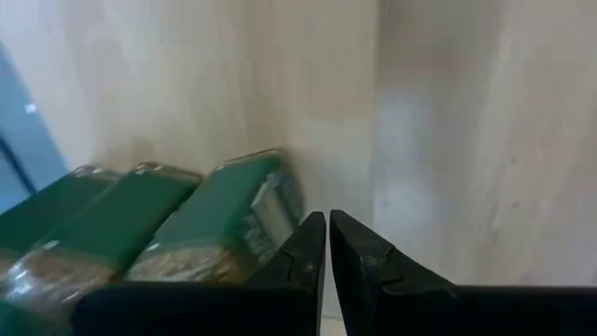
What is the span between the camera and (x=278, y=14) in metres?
0.13

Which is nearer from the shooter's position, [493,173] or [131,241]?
[131,241]

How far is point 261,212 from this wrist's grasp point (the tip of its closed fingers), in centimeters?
3.6

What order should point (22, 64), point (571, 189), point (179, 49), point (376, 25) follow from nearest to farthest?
point (376, 25)
point (179, 49)
point (22, 64)
point (571, 189)

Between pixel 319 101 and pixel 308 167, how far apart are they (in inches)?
1.46

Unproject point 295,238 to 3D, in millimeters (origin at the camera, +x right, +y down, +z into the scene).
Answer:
(-1, 18, 80)

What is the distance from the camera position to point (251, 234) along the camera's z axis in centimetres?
12.4

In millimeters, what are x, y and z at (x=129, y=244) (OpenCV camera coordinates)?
(-74, 32, 129)

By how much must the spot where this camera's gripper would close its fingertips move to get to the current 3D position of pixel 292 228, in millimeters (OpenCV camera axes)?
(-15, 11, 50)

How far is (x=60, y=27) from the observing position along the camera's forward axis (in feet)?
0.49

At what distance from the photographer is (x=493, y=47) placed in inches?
6.59

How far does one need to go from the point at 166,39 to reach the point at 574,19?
0.20m

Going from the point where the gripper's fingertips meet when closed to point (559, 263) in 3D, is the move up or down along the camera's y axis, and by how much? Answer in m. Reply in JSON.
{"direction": "down", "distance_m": 0.053}

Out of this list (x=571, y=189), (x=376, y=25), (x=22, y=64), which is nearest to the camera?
(x=376, y=25)

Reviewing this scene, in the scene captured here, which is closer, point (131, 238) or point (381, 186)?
point (131, 238)

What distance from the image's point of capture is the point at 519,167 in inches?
7.91

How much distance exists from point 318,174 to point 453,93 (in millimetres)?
101

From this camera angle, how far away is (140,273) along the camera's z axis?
10.9 cm

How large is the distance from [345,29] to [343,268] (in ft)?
0.31

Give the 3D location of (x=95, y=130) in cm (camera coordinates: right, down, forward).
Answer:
(-12.2, -2.4, 17.9)

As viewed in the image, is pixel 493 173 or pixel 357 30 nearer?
pixel 357 30

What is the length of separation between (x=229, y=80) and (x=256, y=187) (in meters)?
0.05

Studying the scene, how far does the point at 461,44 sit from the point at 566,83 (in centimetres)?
6.3

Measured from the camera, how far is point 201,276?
103 mm

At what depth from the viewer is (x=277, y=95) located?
0.476 ft

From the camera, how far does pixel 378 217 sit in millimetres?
238

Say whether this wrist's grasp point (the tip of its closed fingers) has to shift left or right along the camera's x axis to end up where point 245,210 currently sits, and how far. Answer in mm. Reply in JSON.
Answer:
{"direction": "left", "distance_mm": 33}
